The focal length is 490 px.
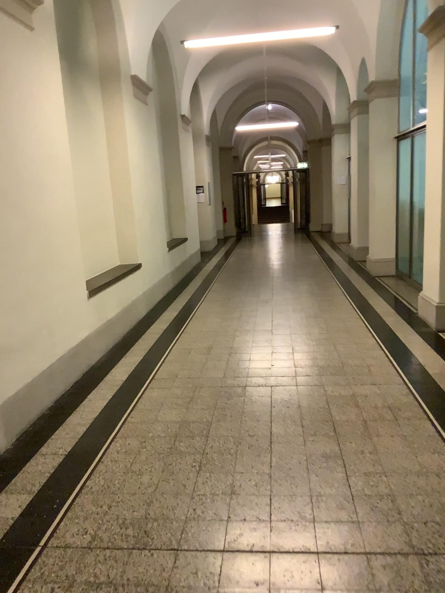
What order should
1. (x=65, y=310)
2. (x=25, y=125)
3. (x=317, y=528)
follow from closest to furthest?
(x=317, y=528) < (x=25, y=125) < (x=65, y=310)

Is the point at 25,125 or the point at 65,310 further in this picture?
the point at 65,310

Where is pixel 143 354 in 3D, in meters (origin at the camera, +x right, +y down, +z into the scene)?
(-0.76, 0.63, 4.79)

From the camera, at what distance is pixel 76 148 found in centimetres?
466

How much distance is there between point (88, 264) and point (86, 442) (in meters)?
2.08

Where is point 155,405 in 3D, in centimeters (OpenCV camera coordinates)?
(-49, 85, 362)

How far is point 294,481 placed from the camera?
2.58 m

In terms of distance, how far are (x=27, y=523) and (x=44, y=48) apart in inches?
137

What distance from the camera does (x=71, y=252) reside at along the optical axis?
4340mm

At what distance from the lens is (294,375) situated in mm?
4035

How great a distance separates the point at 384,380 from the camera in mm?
3814

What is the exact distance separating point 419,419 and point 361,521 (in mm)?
1130

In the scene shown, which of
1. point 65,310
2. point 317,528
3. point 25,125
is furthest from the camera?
point 65,310

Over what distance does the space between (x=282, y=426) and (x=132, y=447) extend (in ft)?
3.16

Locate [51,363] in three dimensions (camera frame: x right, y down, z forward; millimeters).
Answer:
(-1331, 576, 3840)

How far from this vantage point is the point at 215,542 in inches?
85.7

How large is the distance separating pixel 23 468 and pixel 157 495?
90cm

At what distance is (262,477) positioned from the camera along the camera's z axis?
264 cm

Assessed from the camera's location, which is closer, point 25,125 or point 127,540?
point 127,540

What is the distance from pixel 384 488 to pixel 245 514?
2.36 feet

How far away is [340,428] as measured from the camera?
311 centimetres

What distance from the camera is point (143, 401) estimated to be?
3.71 meters
